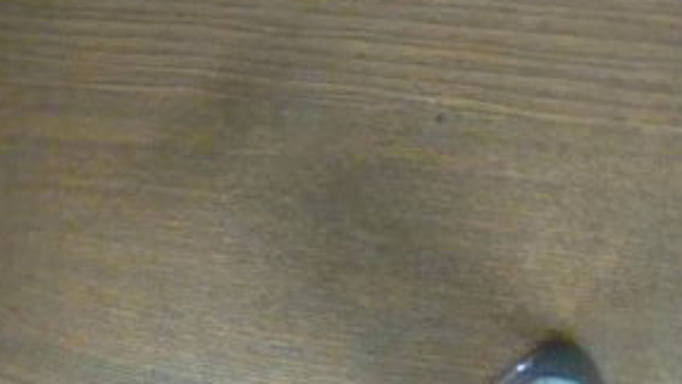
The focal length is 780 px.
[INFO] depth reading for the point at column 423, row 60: 336 mm
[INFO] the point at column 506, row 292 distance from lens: 316 mm
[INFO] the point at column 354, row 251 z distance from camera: 335 mm
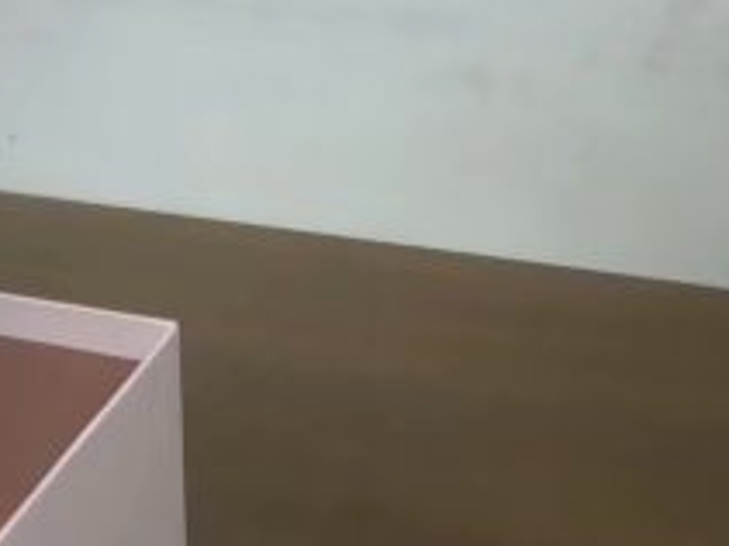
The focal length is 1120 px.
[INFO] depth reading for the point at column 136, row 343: 338 mm
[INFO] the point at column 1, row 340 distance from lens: 350 mm
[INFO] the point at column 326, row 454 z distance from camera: 442 mm
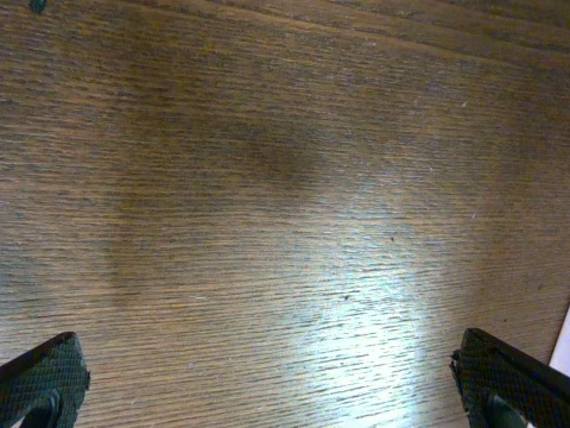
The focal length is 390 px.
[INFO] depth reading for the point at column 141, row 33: 92 mm
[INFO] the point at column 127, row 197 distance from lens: 102 mm
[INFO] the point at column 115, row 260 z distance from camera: 106 mm
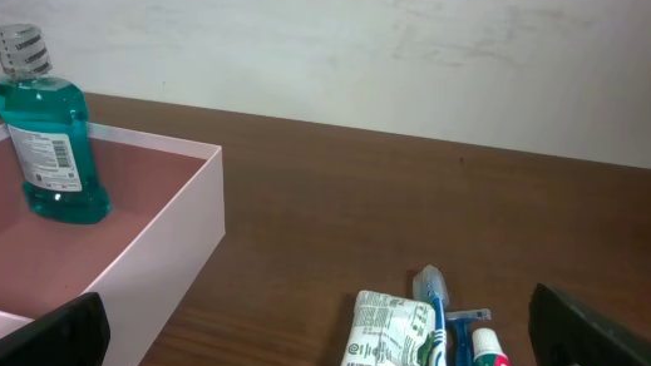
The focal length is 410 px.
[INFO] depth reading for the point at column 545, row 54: 544 mm
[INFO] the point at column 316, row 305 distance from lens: 321 mm
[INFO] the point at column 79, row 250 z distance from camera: 341 mm
